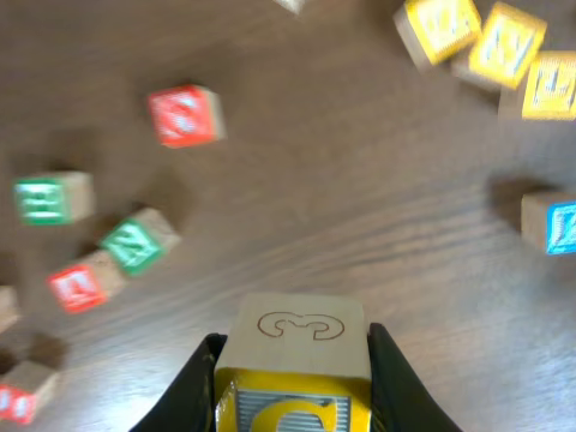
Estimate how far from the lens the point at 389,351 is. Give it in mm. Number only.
83

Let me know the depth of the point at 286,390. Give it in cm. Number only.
7.4

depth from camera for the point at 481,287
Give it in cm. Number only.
27.9

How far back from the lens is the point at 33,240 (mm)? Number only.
294

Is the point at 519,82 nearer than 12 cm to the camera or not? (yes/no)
no

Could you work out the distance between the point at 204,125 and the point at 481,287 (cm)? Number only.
22.1

